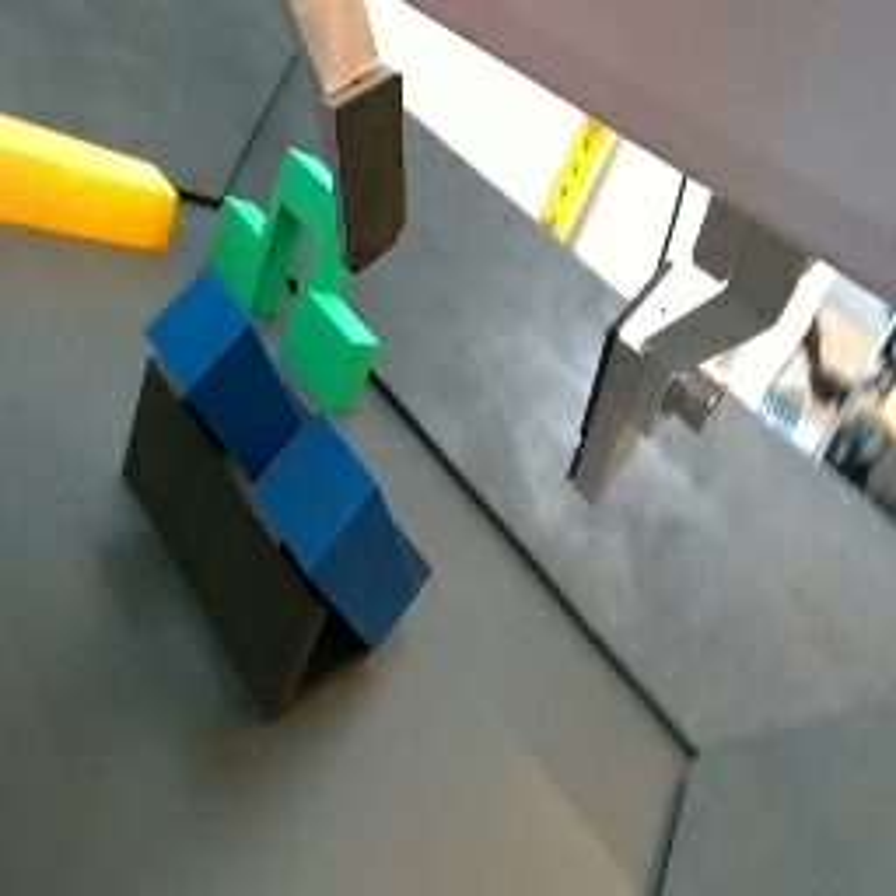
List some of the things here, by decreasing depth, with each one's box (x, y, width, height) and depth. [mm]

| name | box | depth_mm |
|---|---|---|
| yellow block | [539, 119, 77, 119] | 532 |
| green plastic block | [210, 150, 136, 165] | 421 |
| green plastic block | [284, 290, 94, 123] | 390 |
| yellow block | [0, 116, 178, 136] | 339 |
| blue plastic block | [147, 273, 157, 207] | 193 |
| blue plastic block | [256, 416, 164, 232] | 170 |

